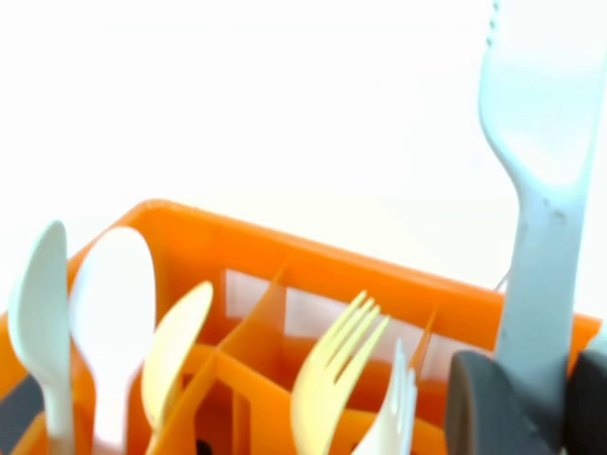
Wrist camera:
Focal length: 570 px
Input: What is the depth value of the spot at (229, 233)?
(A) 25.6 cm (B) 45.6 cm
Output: A
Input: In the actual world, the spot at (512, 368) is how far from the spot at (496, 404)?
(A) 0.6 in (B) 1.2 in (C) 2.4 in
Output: B
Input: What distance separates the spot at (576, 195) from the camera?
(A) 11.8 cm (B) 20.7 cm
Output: A
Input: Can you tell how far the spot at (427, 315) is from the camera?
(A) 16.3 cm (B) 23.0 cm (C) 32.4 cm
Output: B
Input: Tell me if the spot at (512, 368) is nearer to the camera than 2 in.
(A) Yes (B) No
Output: B
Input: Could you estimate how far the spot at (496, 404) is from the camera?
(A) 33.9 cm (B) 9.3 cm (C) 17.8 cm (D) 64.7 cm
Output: B
